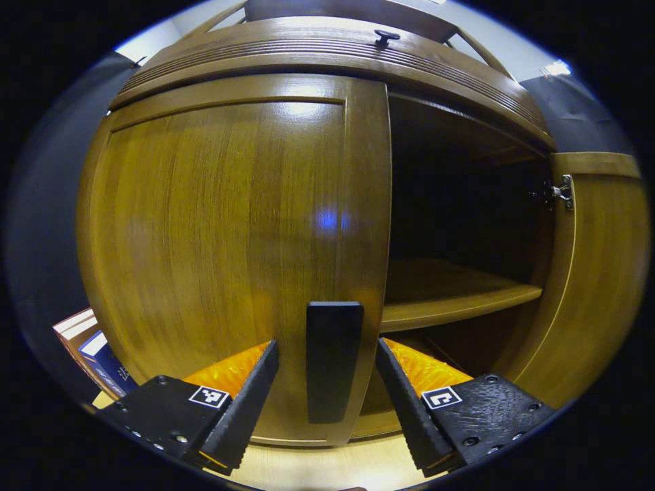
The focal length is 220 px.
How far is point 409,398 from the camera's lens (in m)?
0.061

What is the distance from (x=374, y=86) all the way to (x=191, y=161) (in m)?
0.137

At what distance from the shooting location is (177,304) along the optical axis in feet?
0.418

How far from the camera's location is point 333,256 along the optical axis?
0.421 feet

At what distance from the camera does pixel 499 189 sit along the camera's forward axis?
0.256 meters

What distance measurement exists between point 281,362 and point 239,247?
0.326ft

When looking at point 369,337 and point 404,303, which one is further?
point 404,303

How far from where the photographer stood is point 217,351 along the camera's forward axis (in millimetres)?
137

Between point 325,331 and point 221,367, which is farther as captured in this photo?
point 325,331

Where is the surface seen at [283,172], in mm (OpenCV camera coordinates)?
(-26, -49, 122)

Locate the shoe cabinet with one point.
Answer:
[337, 54]

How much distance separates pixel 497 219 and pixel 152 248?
42.5 centimetres

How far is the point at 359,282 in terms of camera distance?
12.5 cm

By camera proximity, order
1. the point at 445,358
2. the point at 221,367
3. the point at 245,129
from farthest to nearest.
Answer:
1. the point at 445,358
2. the point at 245,129
3. the point at 221,367

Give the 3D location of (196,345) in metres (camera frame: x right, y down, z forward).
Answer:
(-0.106, 0.090, 0.135)

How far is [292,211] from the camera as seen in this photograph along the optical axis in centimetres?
12.6

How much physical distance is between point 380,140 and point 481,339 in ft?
1.308

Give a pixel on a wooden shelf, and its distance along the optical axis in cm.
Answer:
[446,300], 17.9 cm

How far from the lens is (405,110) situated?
0.493 ft
